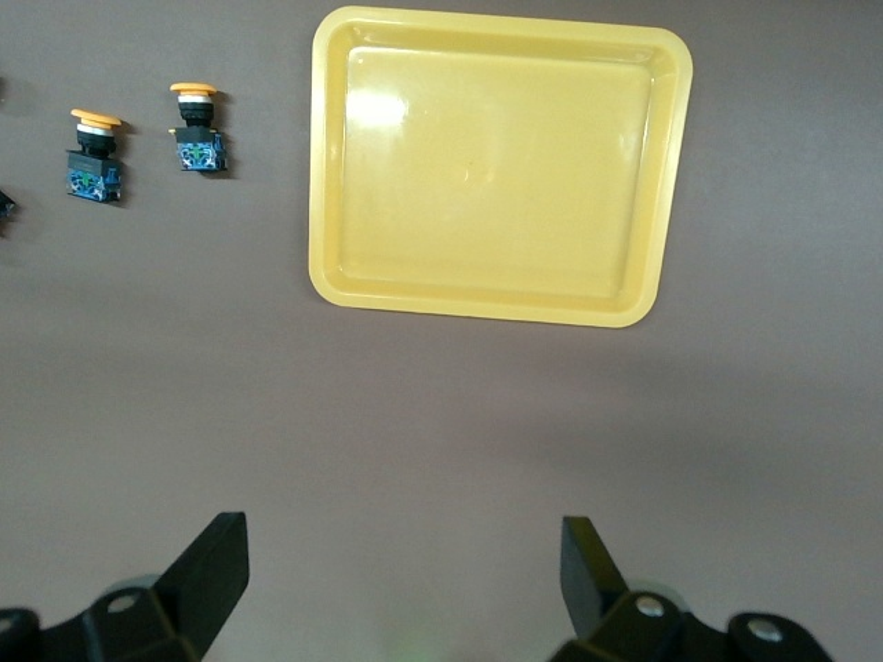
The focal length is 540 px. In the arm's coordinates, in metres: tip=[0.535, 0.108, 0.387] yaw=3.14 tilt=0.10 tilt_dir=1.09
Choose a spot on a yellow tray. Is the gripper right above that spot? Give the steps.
Yellow tray: pixel (494, 155)
Spot straight below the gripper: (447, 315)
Offset right in the picture ≈ 0.046 m
Offset up in the picture ≈ 0.155 m
Picture right, in the arm's axes = (cos(yaw), sin(yaw)) = (cos(3.14), sin(3.14)) = (-1.000, 0.002)
Picture up, in the arm's axes = (-sin(yaw), cos(yaw)) = (-0.002, -1.000)
Move = offset right × picture right + offset up × picture up = 0.046 × (-1.000, 0.002) + 0.155 × (-0.002, -1.000) = (-0.046, -0.155) m
Goal = tip + move = (0.535, 0.108) + (-0.046, -0.155) = (0.489, -0.047) m
Length of the move = √((-0.046)² + (-0.155)²) = 0.162 m
Lined up (within 0.02 m)? 0.162 ≥ 0.02, so no
